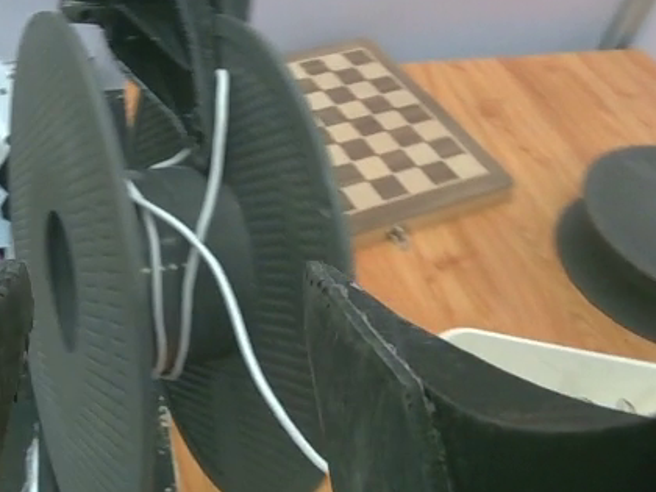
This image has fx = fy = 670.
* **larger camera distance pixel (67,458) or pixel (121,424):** pixel (67,458)
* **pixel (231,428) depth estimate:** 26 centimeters
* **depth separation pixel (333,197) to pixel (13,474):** 26 centimeters
